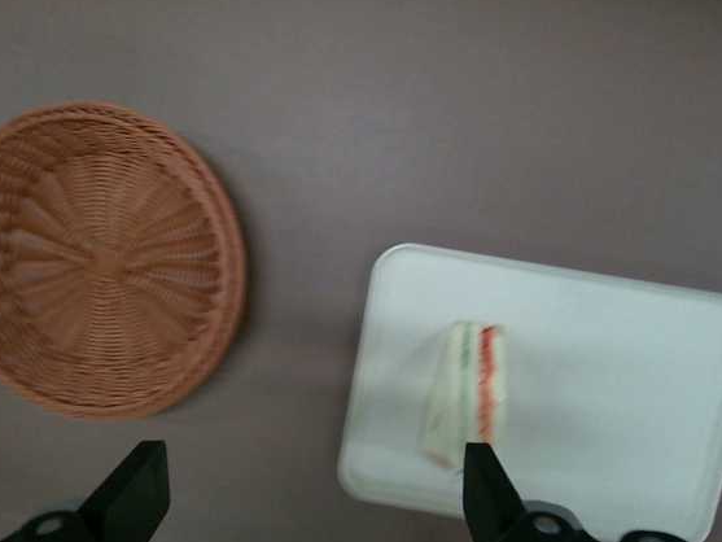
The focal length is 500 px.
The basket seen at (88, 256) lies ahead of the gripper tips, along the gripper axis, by 34.8 cm.
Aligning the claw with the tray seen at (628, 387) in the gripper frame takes 28.3 cm to the right and 10.1 cm down.
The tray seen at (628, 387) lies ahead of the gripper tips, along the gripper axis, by 32.0 cm.
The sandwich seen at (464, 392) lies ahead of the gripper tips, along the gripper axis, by 29.2 cm.
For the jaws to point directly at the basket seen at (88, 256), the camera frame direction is up.
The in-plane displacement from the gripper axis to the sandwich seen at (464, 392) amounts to 11.4 cm to the right and 9.4 cm down.
